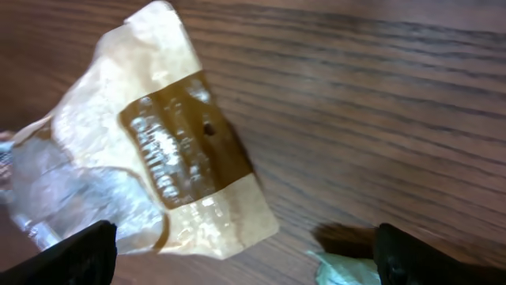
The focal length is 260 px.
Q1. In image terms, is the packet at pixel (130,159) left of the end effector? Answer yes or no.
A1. Yes.

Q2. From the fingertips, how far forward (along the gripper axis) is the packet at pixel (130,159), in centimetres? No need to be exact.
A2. Roughly 8 centimetres.

